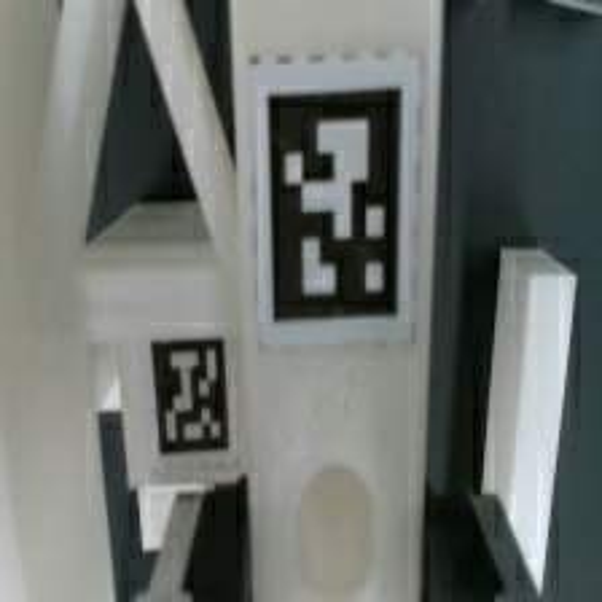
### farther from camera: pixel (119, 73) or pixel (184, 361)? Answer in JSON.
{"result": "pixel (119, 73)"}

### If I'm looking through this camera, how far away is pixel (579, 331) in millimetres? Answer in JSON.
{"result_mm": 224}

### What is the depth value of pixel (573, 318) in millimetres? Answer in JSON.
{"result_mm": 223}

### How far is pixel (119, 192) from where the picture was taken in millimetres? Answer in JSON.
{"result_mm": 211}

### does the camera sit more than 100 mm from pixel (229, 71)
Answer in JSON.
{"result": true}

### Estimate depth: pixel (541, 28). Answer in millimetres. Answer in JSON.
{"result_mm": 201}

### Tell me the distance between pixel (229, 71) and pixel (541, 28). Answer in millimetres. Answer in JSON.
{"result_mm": 148}

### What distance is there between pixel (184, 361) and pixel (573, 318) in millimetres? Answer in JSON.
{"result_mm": 201}

